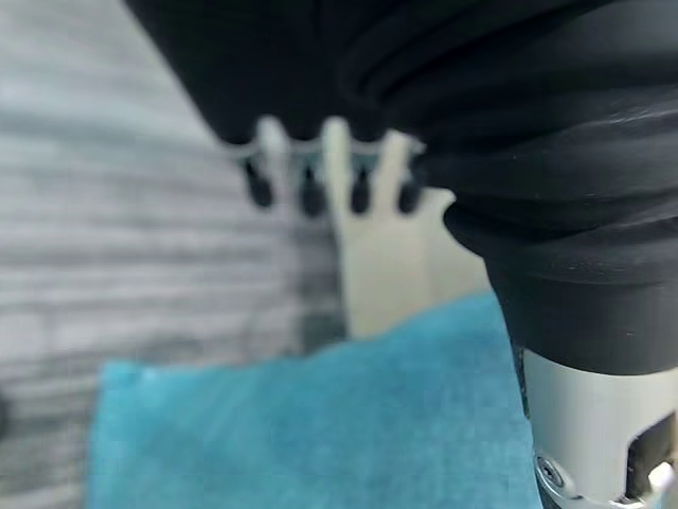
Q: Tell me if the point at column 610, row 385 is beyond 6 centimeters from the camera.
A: yes
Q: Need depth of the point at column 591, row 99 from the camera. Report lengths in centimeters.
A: Estimated at 5.1 centimeters.
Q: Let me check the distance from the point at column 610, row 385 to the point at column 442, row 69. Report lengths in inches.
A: Just about 3.2 inches.
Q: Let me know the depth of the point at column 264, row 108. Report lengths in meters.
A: It's about 0.111 meters away.
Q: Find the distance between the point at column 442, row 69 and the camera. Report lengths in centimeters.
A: Roughly 6.1 centimeters.
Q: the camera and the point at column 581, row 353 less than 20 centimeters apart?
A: yes
